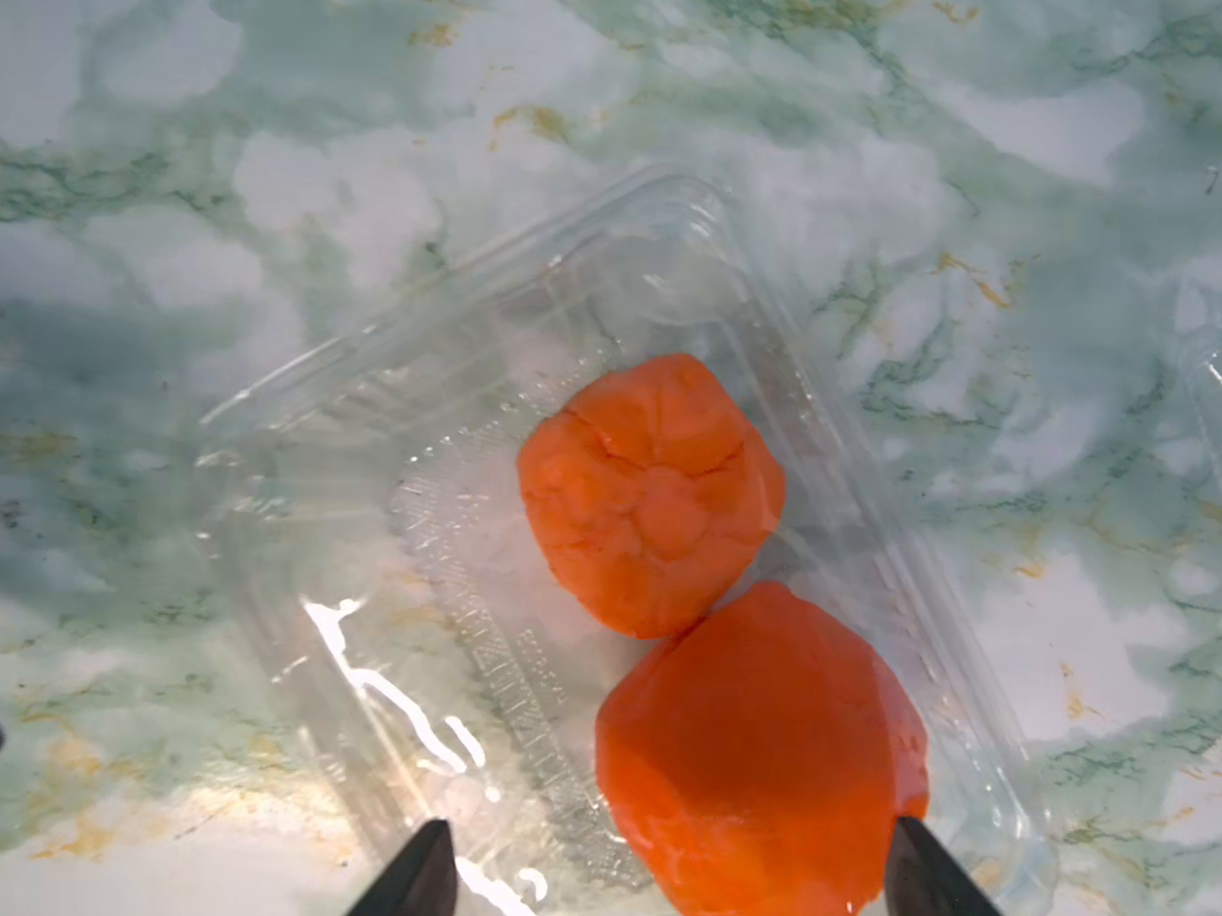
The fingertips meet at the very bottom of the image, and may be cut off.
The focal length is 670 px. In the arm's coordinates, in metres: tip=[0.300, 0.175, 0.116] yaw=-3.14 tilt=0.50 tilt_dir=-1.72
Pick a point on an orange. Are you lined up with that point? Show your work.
Orange: at (759, 731)
Where the gripper would land: (636, 742)
Gap right in the picture ≈ 0.025 m
Gap up in the picture ≈ 0.003 m
Picture right, in the arm's axes = (cos(yaw), sin(yaw)) = (cos(-3.14), sin(-3.14)) = (-1.000, -0.002)
Picture up, in the arm's axes = (-sin(yaw), cos(yaw)) = (0.002, -1.000)
Move = gap right × picture right + gap up × picture up = 0.025 × (-1.000, -0.002) + 0.003 × (0.002, -1.000) = (-0.025, -0.003) m
Goal = tip + move = (0.300, 0.175) + (-0.025, -0.003) = (0.275, 0.172) m
Distance to move = √((-0.025)² + (-0.003)²) = 0.025 m
Lined up (within 0.02 m)? 0.025 ≥ 0.02, so no
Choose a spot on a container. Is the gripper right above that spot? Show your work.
Container: at (440, 665)
Where the gripper would land: (636, 742)
Gap right in the picture ≈ -0.055 m
Gap up in the picture ≈ 0.001 m
Picture right, in the arm's axes = (cos(yaw), sin(yaw)) = (cos(-3.14), sin(-3.14)) = (-1.000, -0.002)
Picture up, in the arm's axes = (-sin(yaw), cos(yaw)) = (0.002, -1.000)
Move = gap right × picture right + gap up × picture up = -0.055 × (-1.000, -0.002) + 0.001 × (0.002, -1.000) = (0.055, -0.001) m
Goal = tip + move = (0.300, 0.175) + (0.055, -0.001) = (0.355, 0.174) m
Distance to move = √(0.055² + (-0.001)²) = 0.055 m
Lined up (within 0.02 m)? 0.055 ≥ 0.02, so no
